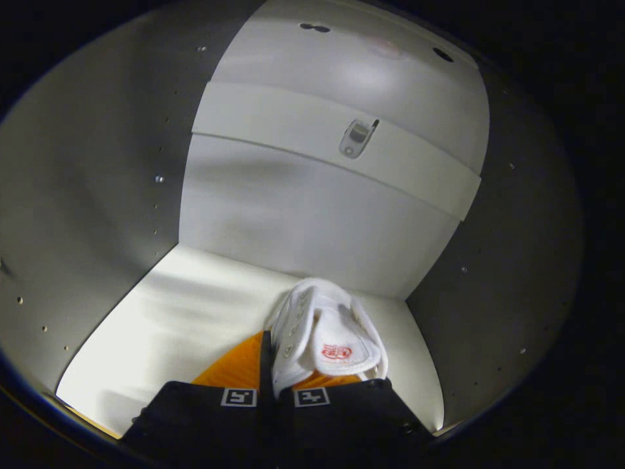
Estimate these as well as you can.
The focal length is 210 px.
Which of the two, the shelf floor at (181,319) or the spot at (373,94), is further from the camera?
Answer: the spot at (373,94)
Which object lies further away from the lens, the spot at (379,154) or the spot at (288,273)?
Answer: the spot at (288,273)
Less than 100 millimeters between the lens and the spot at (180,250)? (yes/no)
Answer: no
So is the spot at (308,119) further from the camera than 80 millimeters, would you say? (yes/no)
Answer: yes
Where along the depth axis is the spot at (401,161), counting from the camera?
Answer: approx. 191 millimeters
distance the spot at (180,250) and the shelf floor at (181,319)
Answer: approx. 109 millimeters
